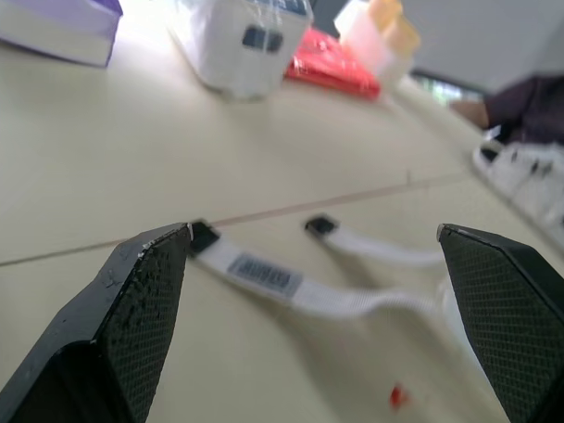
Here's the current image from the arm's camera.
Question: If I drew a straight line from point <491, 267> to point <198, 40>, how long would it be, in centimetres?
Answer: Approximately 34.2 cm

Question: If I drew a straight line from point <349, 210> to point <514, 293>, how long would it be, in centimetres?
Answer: Approximately 23.9 cm

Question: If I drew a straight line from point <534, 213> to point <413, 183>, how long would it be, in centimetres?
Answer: Approximately 19.0 cm

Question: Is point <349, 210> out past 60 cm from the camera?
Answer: No

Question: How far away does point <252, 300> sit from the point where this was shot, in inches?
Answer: Approximately 7.7 in

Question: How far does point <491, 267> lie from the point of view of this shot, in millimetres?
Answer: Approximately 76 mm

